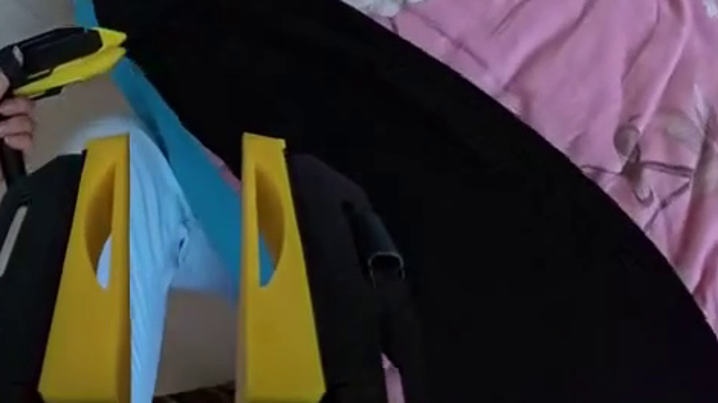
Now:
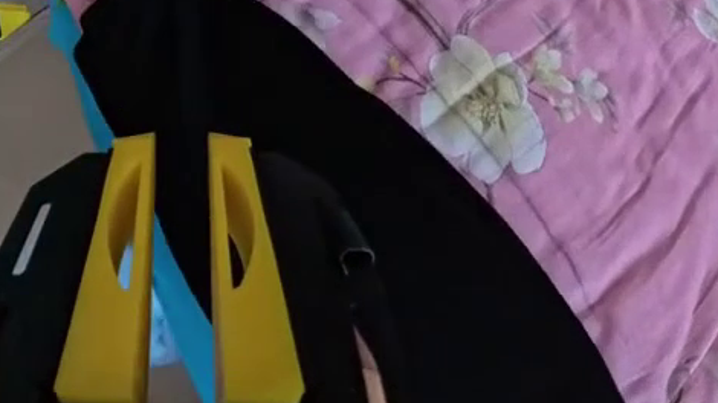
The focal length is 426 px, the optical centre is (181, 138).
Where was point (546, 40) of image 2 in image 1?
out of view
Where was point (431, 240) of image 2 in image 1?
[345, 54]
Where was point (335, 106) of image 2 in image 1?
out of view
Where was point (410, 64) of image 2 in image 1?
out of view
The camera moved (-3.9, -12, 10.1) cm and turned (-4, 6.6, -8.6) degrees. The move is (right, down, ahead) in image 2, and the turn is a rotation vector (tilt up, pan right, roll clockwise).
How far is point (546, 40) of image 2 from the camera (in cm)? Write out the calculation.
Match in image 1: out of view, so can't triangulate
Depth: about 22.0 cm
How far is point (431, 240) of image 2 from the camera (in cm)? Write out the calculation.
Match in image 1: (345, 54)
Lens distortion: too large to triangulate
Depth: about 20.2 cm
